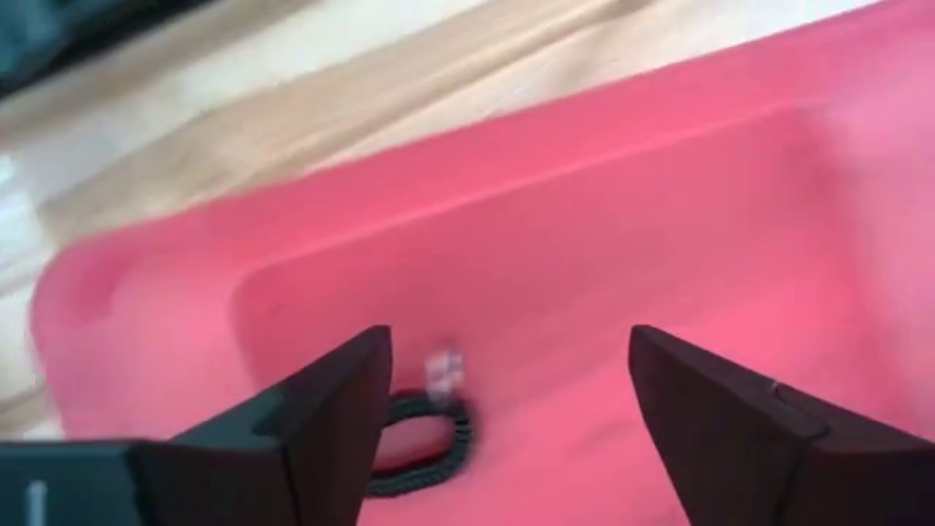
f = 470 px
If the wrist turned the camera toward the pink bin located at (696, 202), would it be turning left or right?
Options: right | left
right
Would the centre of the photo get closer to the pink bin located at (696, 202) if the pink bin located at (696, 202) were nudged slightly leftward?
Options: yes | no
yes
